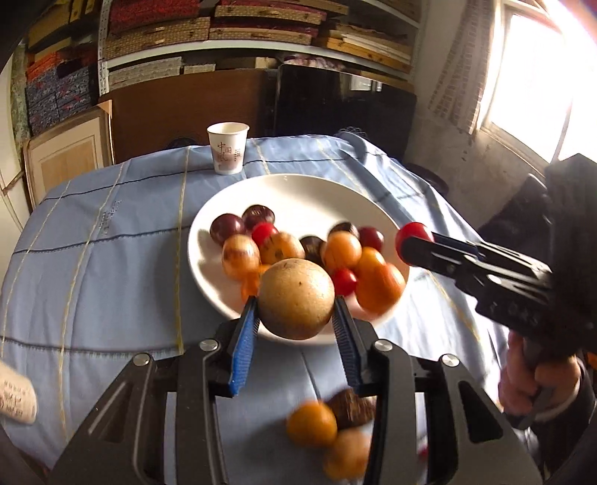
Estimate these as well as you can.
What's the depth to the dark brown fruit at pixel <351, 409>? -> Approximately 14.1 cm
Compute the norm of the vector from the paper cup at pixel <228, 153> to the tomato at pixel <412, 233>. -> Approximately 32.5 cm
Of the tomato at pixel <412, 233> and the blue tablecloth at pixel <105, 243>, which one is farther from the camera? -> The blue tablecloth
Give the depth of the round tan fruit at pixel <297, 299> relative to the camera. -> Approximately 10.6 cm
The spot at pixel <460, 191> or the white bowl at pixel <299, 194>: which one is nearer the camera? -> The white bowl at pixel <299, 194>
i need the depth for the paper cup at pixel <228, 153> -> Approximately 35.8 cm
